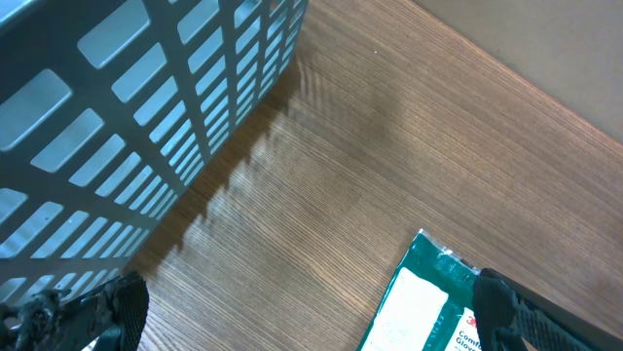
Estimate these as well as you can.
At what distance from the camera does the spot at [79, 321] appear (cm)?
6.8 cm.
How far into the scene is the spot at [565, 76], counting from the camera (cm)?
That's 40.2 cm.
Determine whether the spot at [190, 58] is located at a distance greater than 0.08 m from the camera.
Yes
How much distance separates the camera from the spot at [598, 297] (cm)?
It's 35.1 cm away.
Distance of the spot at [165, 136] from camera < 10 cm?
No
